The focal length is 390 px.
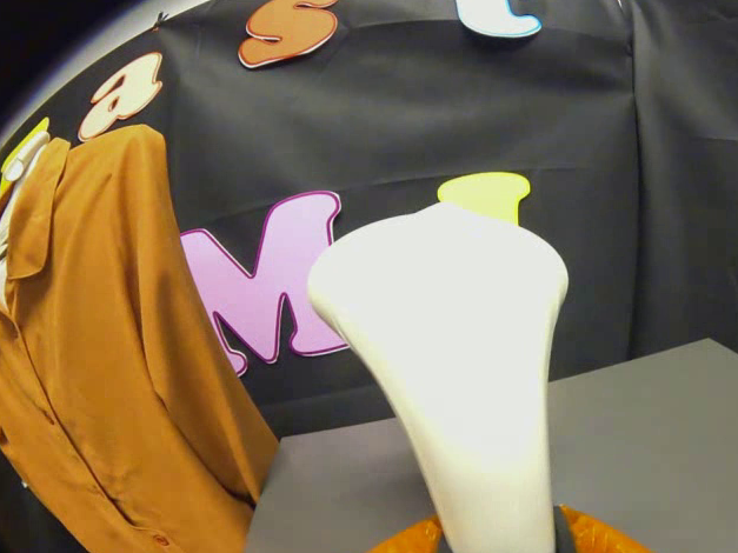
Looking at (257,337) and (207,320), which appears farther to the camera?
(257,337)

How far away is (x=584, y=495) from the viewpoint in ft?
0.604

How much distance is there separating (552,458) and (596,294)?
0.634 metres

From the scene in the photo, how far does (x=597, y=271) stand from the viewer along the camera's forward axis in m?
0.731

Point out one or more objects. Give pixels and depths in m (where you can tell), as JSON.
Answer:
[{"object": "flat grey tabletop", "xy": [725, 460], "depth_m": 0.151}, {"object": "rust-orange collared shirt", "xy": [99, 380]}, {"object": "cream-white plastic garment steamer", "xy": [458, 380]}]

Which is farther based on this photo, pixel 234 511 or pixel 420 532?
pixel 234 511

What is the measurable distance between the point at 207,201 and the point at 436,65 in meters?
0.498

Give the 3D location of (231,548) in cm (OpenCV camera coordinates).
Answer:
(-14.6, 23.5, 23.1)

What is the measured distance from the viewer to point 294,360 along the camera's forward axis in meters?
0.720

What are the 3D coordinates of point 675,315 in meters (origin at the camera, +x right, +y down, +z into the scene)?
(0.673, 0.076, 0.660)

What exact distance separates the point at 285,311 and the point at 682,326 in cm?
84.4

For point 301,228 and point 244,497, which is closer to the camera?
point 244,497

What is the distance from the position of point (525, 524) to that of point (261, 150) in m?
0.723

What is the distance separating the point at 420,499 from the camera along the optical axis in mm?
240

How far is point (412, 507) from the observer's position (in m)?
0.233

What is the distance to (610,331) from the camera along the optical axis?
29.95 inches

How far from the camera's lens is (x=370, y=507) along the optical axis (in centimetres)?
24.6

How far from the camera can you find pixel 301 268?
0.692m
